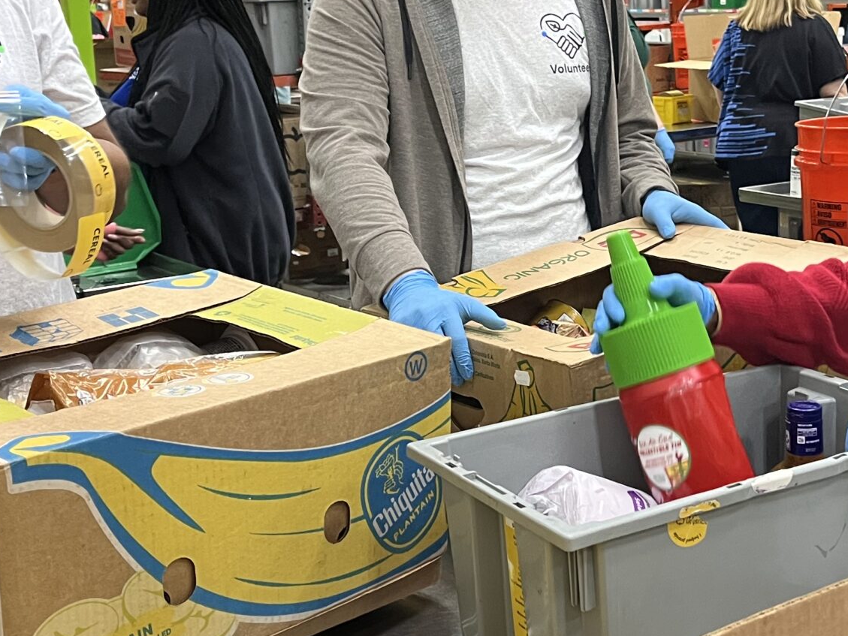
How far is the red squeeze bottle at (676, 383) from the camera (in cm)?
139.3
